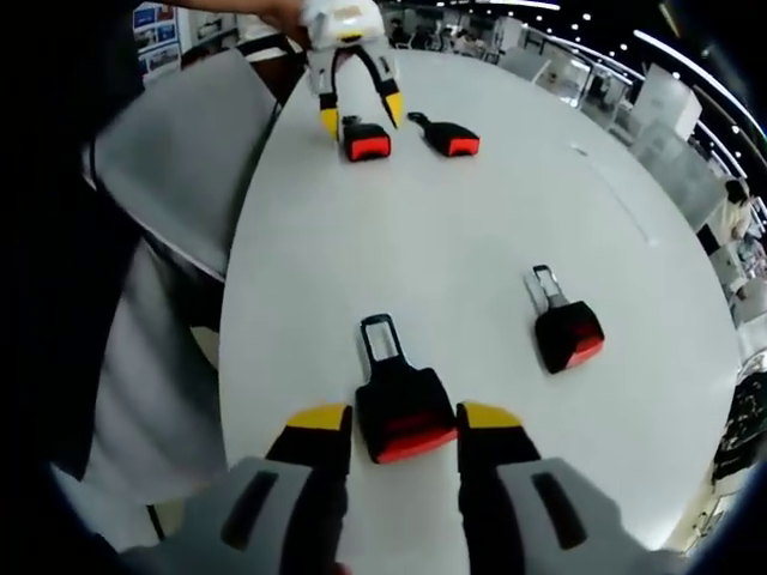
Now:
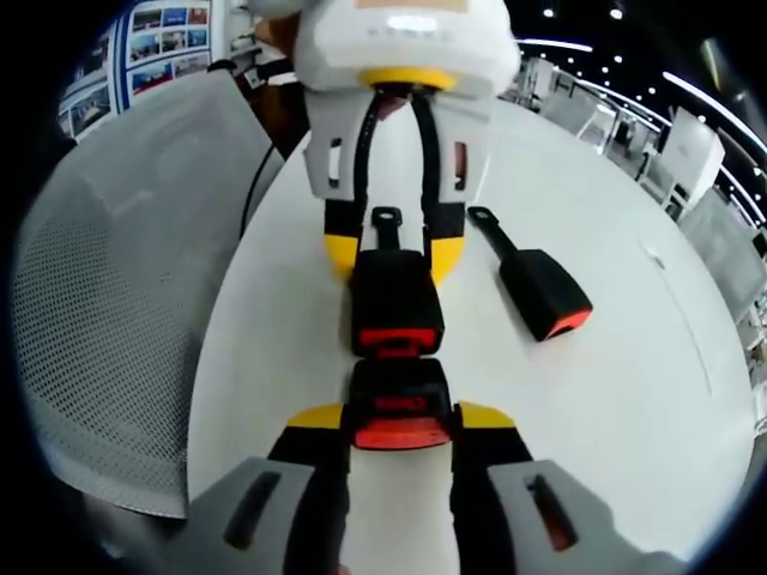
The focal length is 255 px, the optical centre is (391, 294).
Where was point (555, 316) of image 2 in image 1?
[450, 139]
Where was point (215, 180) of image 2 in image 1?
[243, 114]
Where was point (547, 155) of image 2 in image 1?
[486, 90]
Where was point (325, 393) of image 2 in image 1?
[327, 179]
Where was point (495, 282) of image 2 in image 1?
[421, 140]
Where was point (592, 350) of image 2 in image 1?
[493, 168]
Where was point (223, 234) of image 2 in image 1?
[252, 143]
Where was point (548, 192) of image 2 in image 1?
[475, 108]
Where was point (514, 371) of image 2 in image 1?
[432, 168]
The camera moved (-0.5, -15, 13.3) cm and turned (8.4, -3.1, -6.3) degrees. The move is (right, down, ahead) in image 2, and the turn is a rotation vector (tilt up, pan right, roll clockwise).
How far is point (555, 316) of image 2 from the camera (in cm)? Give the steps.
Same point in image 1: (450, 139)
Lens distortion: too large to triangulate
Depth ≈ 14.1 cm
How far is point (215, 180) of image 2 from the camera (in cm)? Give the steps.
Same point in image 1: (243, 114)
Lens distortion: too large to triangulate
Depth ≈ 20.2 cm
